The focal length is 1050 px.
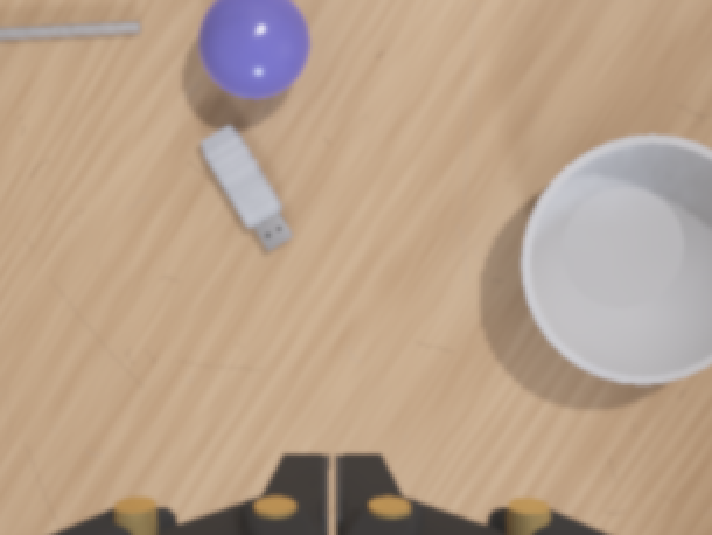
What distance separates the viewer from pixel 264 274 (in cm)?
43.5

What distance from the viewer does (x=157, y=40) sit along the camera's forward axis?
1.372ft

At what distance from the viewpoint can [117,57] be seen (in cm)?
41.9

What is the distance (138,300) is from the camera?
43.5cm

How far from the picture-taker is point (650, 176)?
42.3cm

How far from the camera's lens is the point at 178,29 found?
0.42m

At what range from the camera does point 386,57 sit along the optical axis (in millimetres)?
422

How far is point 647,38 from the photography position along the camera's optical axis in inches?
16.66

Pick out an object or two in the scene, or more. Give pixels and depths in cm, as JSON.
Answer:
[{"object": "plug", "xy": [246, 185], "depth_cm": 42.1}, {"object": "bowl", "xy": [647, 258], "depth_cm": 43.4}, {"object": "ball", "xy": [253, 40], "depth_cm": 37.7}, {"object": "hex key", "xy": [38, 33], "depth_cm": 41.2}]

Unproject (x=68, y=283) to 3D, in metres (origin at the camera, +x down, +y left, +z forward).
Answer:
(0.007, 0.119, 0.434)
